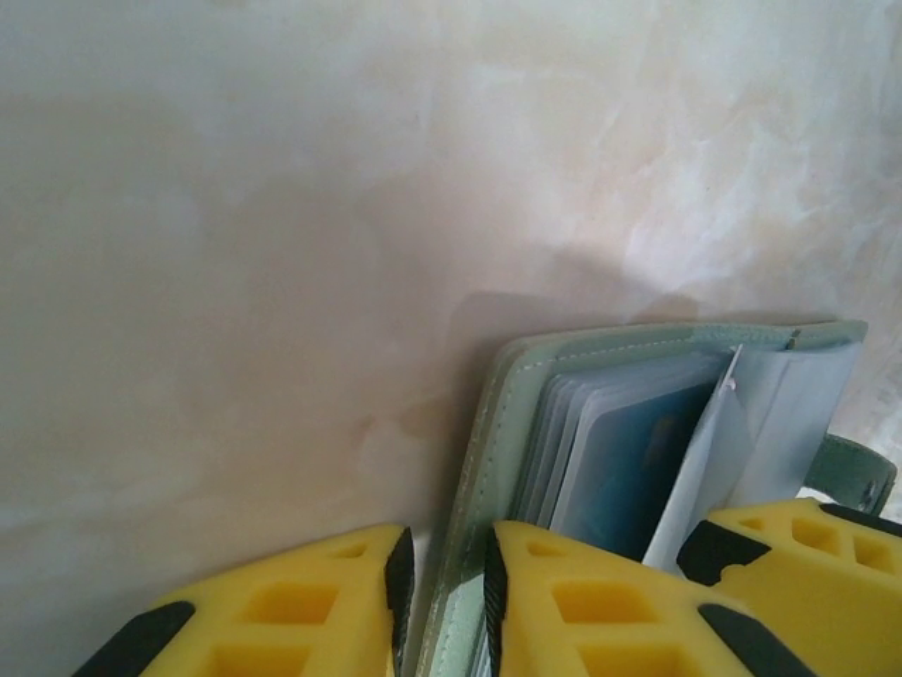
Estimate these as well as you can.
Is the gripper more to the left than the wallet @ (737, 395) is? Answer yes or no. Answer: yes
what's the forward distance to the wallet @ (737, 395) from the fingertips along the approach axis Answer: 5.4 centimeters
